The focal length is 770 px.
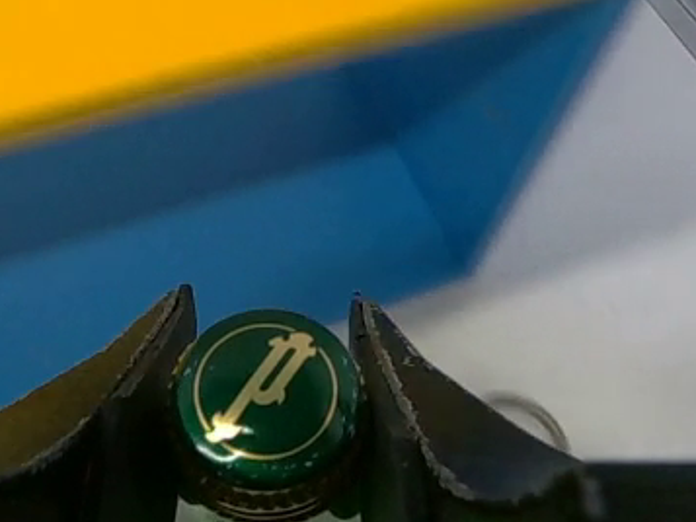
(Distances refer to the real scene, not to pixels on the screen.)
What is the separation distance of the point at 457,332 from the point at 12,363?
0.906 ft

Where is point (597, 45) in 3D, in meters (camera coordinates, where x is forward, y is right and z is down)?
(0.322, 0.105, -0.091)

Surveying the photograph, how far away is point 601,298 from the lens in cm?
52.7

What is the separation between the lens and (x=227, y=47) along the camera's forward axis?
0.776 ft

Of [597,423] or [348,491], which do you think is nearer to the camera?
[348,491]

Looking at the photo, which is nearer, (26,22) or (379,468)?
(379,468)

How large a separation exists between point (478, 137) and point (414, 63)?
0.075 meters

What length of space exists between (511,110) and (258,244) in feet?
0.633

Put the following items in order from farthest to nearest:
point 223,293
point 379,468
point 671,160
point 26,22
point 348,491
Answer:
1. point 671,160
2. point 223,293
3. point 26,22
4. point 348,491
5. point 379,468

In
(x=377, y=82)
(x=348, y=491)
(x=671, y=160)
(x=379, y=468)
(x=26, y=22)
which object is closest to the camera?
(x=379, y=468)

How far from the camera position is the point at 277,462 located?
0.361 ft

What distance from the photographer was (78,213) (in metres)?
0.498

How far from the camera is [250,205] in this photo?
1.692ft

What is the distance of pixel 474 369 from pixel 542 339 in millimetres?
53

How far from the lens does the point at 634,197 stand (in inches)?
22.43

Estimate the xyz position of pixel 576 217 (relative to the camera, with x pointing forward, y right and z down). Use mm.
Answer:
(555, 163, -32)

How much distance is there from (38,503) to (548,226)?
1.692 feet

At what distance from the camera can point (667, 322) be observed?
20.66 inches

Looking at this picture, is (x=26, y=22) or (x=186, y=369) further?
(x=26, y=22)

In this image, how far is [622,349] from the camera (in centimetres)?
51.2

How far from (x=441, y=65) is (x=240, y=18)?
224mm

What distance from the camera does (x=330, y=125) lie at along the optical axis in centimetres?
55.4

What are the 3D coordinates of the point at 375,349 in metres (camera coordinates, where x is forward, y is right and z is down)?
(0.115, 0.004, 0.013)
